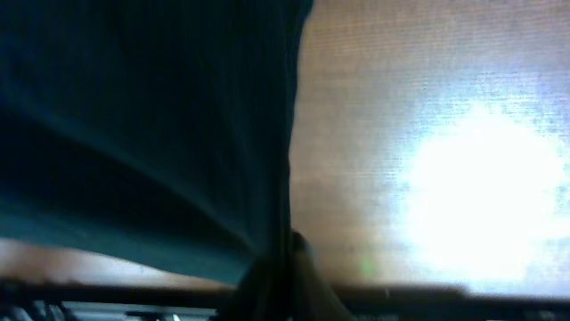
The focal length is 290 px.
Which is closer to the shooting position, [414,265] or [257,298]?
[257,298]

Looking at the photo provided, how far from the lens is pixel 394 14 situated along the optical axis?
175 mm

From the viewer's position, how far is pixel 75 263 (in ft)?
1.073

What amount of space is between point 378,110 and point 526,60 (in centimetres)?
9.0

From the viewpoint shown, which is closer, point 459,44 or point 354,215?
point 459,44

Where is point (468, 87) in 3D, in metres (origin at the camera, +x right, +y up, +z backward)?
(0.121, 0.047, -0.187)

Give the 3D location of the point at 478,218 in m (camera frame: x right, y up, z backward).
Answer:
(0.157, -0.047, -0.229)

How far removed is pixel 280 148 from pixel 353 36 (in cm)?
9.3

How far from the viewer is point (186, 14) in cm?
18.6

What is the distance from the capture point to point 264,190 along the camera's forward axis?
238mm

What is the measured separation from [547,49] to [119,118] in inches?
11.55

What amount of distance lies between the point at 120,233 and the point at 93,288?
12.8 centimetres

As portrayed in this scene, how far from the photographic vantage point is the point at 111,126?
230mm

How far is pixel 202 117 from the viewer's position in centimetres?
21.6

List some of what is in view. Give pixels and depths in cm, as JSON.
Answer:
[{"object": "dark fabric", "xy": [142, 125], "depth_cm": 22.6}]

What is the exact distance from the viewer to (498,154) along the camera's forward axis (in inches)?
8.04

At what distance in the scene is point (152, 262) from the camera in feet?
0.982

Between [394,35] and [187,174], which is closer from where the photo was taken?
[394,35]
